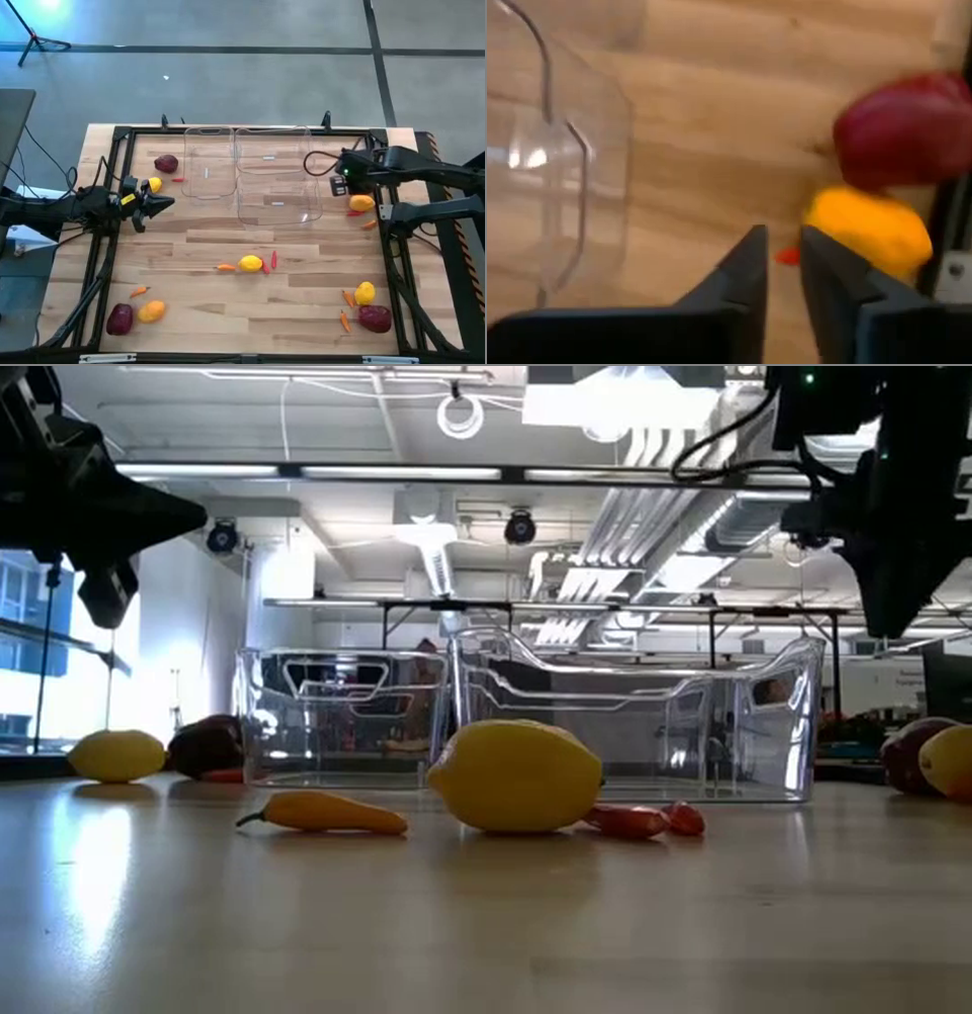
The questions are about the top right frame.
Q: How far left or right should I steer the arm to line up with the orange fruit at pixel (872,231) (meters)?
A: Right: 0.059 meters.
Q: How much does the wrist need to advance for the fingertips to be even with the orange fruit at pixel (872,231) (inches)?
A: 3.2 inches.
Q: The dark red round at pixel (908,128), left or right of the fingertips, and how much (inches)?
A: Right: 2.9 inches.
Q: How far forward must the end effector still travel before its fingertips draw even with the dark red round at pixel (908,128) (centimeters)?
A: 8.9 centimeters.
